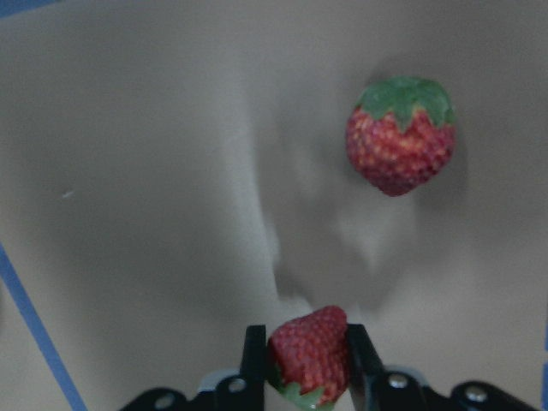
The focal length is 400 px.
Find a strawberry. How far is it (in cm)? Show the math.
Pixel: (400, 128)
Opposite edges: (400, 77), (400, 194)
Size in pixels = 194 - 77 = 117 px
Real size ≈ 3.4 cm
Depth = focal length * real size / size in pixels = 400 * 3.4 / 117 = 11.6 cm
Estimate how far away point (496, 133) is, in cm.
13.0
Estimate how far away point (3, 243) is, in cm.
18.2
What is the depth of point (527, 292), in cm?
15.0
